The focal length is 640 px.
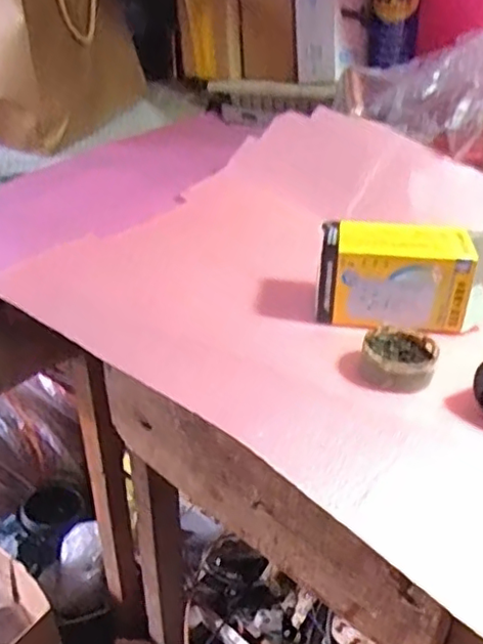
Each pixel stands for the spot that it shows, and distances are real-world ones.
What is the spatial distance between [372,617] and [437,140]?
0.469m

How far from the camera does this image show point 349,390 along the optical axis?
44.8cm

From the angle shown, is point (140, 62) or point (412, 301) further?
point (140, 62)

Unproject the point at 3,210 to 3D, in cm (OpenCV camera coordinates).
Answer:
(-25.8, -12.0, 71.5)

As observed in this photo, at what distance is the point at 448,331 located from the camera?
1.676 ft

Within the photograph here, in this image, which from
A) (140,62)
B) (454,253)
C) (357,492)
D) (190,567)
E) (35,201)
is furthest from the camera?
(140,62)

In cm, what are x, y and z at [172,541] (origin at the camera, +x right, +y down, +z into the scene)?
(-9.8, 31.2, 89.1)

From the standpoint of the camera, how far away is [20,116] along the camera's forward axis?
34.29 inches

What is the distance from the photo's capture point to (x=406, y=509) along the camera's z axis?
14.11 inches

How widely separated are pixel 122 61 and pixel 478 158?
66.1 centimetres

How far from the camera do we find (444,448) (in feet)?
1.307

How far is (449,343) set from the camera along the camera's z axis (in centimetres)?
50.2

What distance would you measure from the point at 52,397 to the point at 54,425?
5.8 cm

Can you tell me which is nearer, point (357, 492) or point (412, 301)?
point (357, 492)

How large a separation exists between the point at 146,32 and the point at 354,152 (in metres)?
0.567

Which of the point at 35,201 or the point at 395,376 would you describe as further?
the point at 35,201

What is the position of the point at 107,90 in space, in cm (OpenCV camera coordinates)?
(-21.2, -36.6, 105.9)

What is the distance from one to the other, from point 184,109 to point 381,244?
25.58 inches

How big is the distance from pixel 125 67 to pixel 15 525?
0.860 meters

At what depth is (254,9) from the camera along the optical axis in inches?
39.17

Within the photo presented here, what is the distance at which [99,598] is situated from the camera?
1.077 metres

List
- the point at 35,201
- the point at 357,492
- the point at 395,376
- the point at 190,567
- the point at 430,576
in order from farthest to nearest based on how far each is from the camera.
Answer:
the point at 190,567, the point at 35,201, the point at 395,376, the point at 357,492, the point at 430,576

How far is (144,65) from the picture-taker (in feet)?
3.607
